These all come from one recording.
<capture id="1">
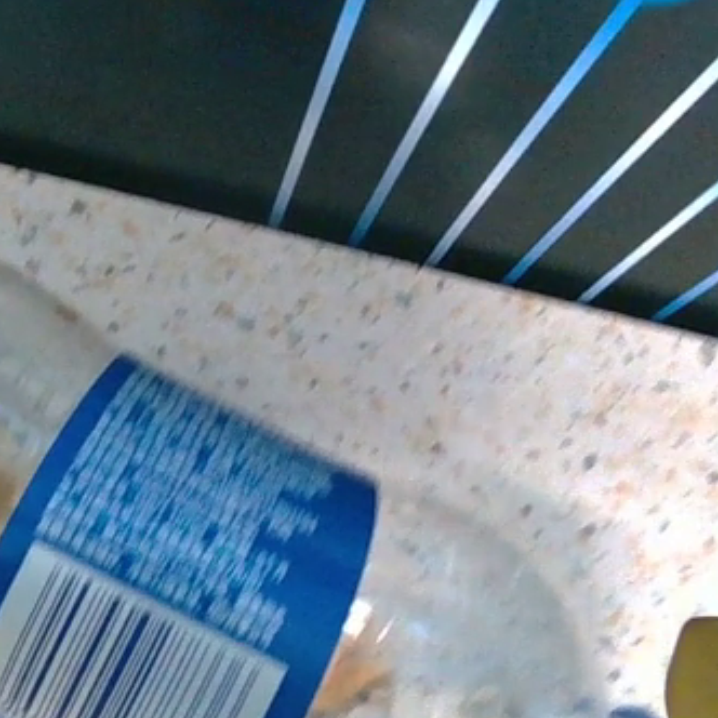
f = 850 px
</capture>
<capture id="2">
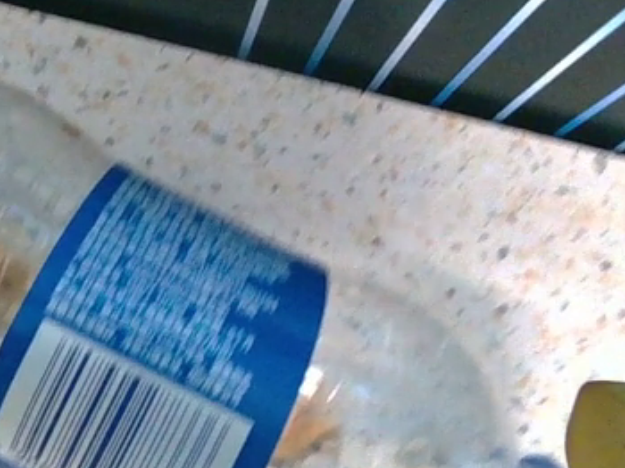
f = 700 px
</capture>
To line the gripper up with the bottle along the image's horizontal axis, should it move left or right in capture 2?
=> left
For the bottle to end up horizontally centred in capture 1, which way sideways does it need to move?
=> right
